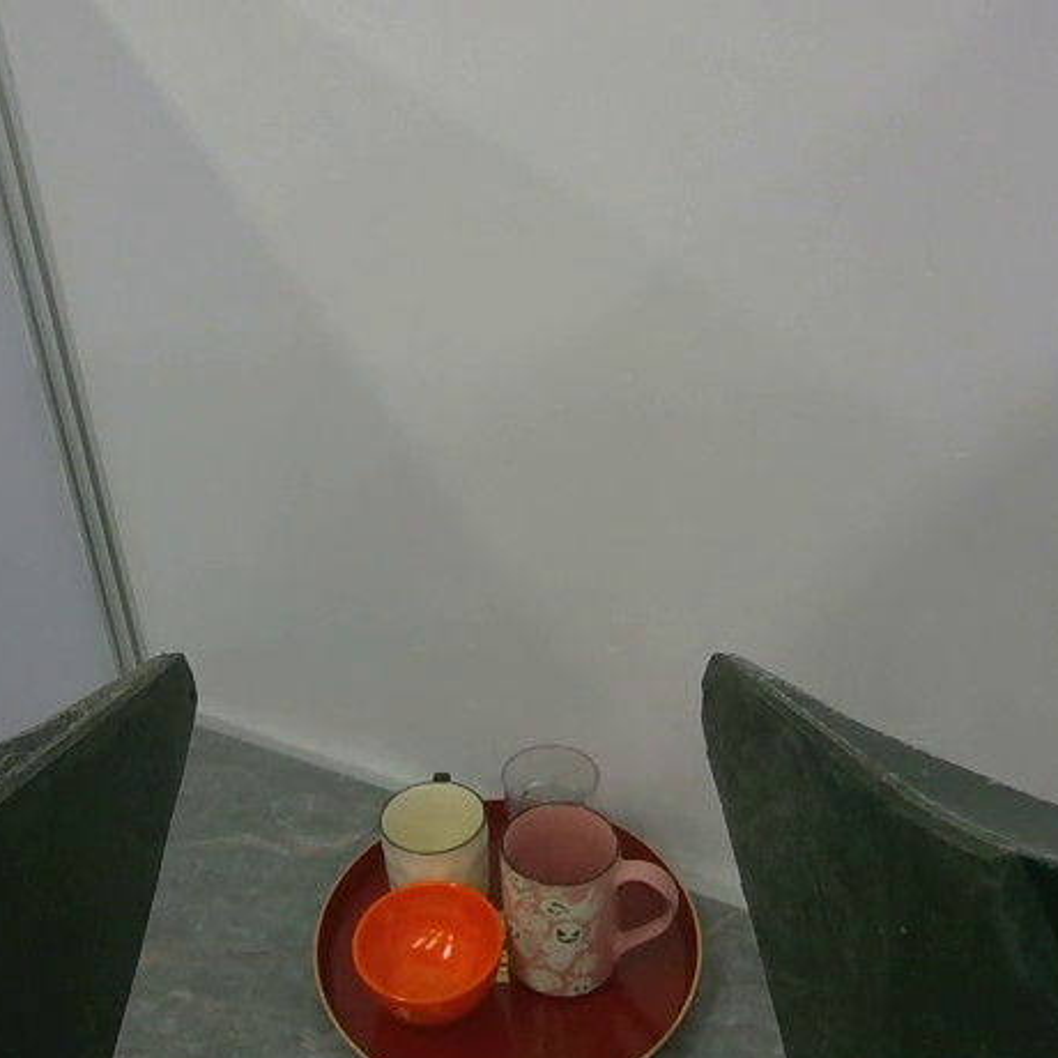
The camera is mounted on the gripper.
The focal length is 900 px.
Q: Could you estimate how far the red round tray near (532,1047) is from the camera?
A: Around 632 mm
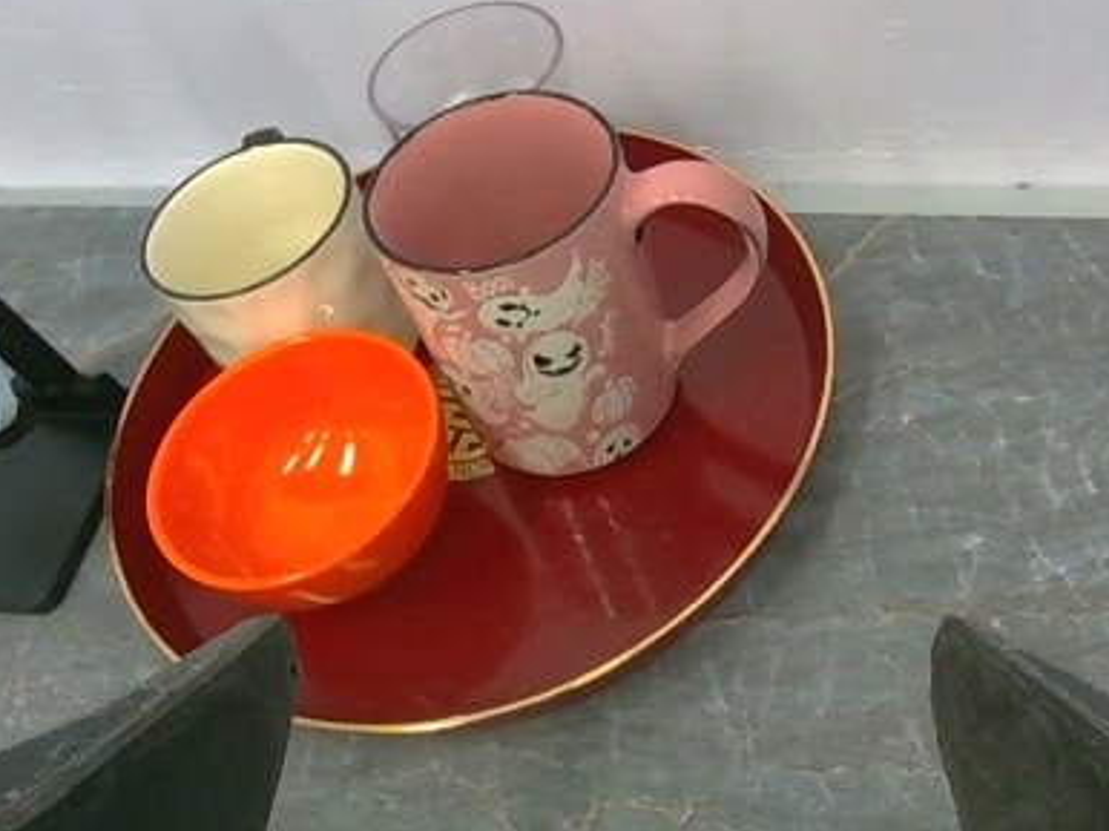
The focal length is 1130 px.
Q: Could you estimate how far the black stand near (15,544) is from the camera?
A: Around 480 mm
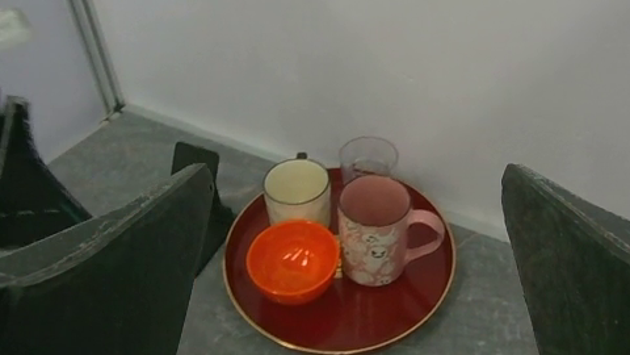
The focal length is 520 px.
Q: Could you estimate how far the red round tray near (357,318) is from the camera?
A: Around 609 mm
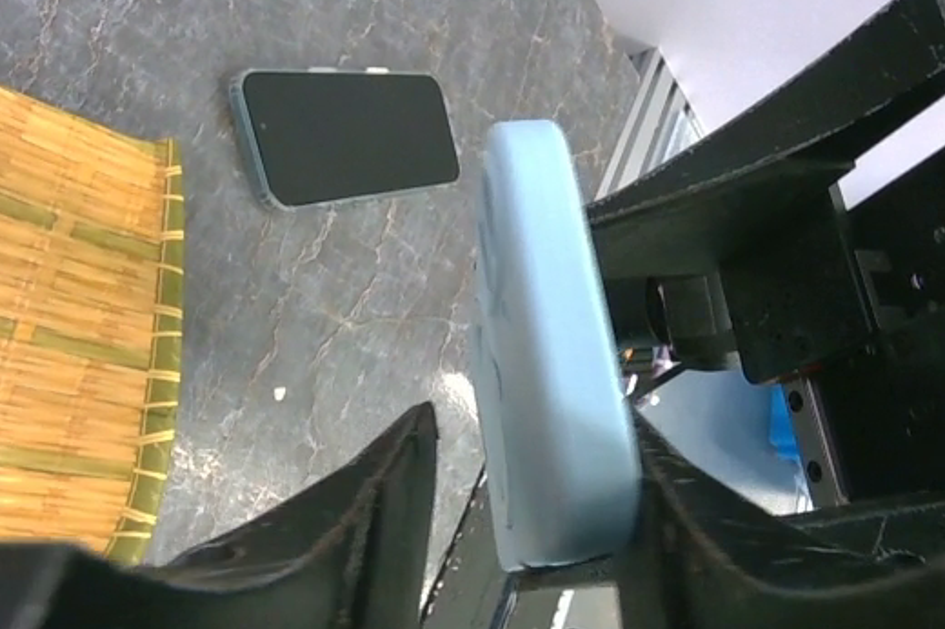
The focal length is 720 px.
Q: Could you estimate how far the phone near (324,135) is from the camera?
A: Around 386 mm
